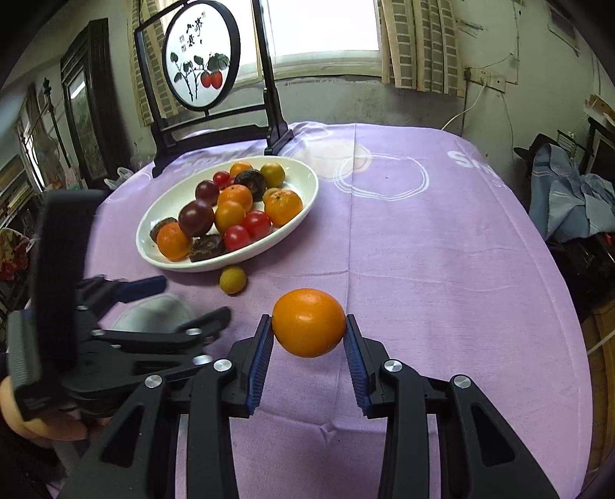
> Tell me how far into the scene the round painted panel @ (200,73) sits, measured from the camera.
358 mm.
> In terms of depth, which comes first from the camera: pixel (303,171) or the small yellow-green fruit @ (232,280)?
The small yellow-green fruit @ (232,280).
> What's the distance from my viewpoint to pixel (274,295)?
212 mm.
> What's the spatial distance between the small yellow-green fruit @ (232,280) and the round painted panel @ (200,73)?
491 mm.
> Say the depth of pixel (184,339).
116 mm.
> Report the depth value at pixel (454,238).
226 mm.
